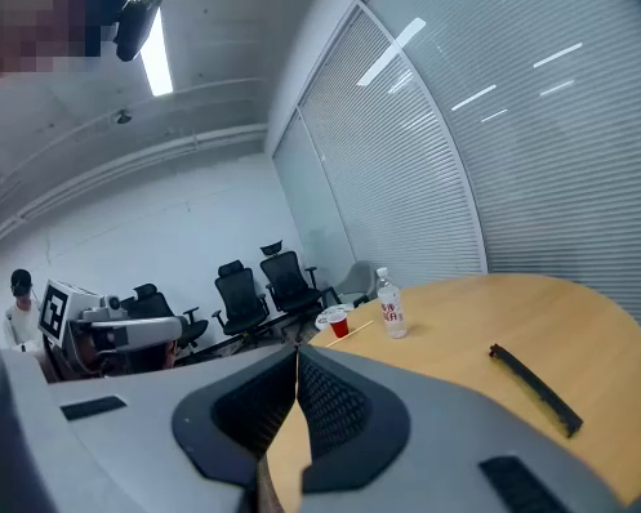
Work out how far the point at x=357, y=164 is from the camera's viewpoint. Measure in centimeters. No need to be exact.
Around 134 cm.
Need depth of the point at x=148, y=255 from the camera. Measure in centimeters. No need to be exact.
Around 210 cm.
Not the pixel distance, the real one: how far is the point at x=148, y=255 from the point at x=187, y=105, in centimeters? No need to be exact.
Around 210 cm.
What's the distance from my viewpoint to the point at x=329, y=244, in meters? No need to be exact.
Around 2.12 m.
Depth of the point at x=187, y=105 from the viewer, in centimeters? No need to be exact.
Around 175 cm.
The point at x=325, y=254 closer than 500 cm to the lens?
Yes.
